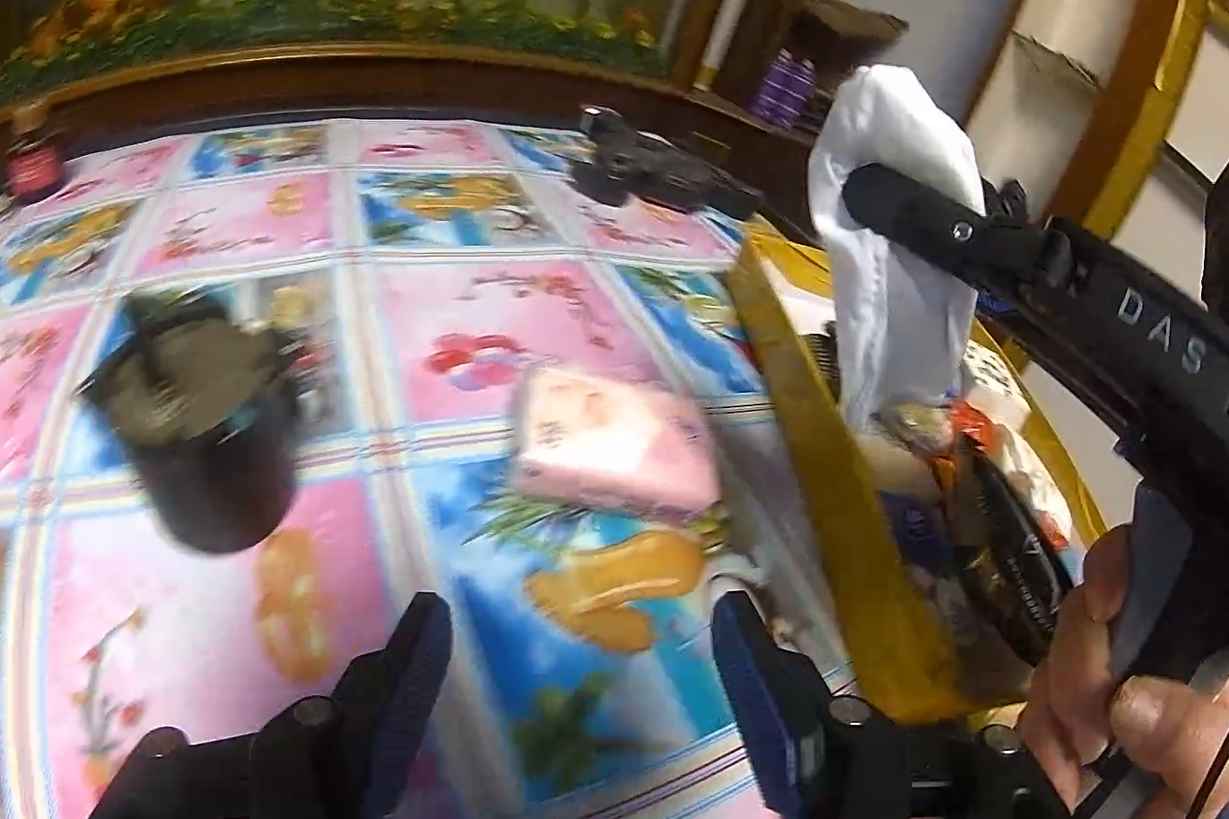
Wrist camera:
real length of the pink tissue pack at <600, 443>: 73 millimeters.
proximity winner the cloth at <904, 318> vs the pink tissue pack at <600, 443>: The cloth.
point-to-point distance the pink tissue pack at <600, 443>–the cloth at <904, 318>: 106 millimeters.
